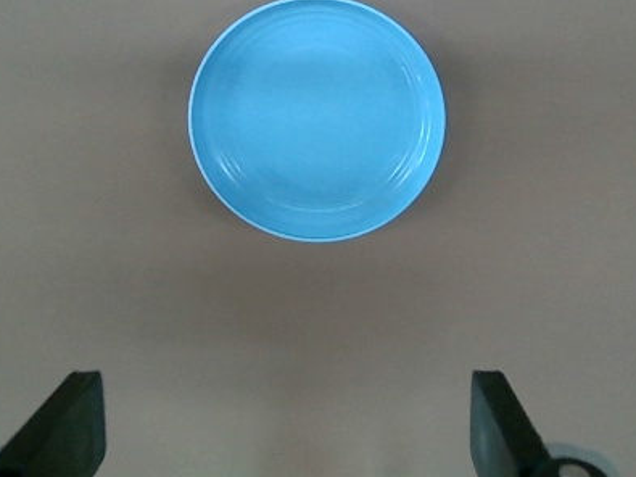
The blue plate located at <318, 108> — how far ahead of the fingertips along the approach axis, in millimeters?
Approx. 339mm.
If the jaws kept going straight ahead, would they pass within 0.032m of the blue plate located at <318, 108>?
Nope.
